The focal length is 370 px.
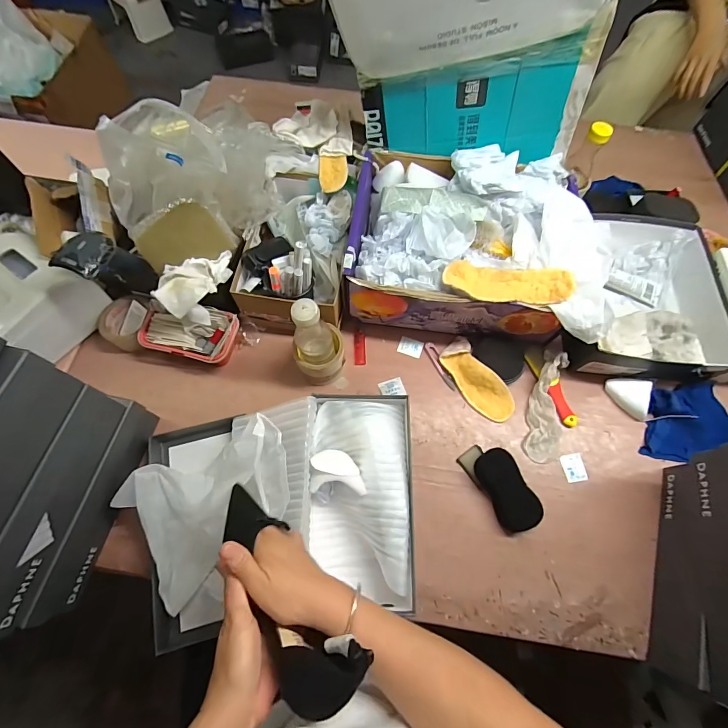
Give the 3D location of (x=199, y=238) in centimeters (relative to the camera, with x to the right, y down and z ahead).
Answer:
(-28.5, -21.8, 64.5)

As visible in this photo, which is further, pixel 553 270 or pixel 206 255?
pixel 206 255

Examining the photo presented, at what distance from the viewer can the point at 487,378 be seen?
65.7cm

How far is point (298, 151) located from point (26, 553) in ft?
2.48

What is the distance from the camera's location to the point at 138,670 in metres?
1.06

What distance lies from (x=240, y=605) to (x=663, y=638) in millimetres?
600

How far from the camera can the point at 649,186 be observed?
3.204ft

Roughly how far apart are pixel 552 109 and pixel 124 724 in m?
1.75

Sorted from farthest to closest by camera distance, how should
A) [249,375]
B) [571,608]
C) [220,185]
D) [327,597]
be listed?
[249,375] → [220,185] → [571,608] → [327,597]

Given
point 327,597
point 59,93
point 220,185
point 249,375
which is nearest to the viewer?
point 327,597

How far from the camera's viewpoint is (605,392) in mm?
684

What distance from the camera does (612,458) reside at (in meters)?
0.64

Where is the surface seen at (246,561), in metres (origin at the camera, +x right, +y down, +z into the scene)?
(-0.113, 0.190, 0.358)

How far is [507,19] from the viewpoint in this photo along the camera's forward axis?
0.50 meters

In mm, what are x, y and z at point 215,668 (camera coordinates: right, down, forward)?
(-128, 261, 319)

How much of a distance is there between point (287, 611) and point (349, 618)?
0.193 ft

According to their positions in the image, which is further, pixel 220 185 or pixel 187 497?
pixel 220 185

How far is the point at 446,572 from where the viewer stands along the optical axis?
1.869 feet

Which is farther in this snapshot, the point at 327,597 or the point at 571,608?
the point at 571,608

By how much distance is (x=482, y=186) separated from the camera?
62.0cm

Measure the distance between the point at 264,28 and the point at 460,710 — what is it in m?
2.95

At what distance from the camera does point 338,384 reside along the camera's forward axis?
26.95 inches

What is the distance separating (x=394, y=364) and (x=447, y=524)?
290 millimetres
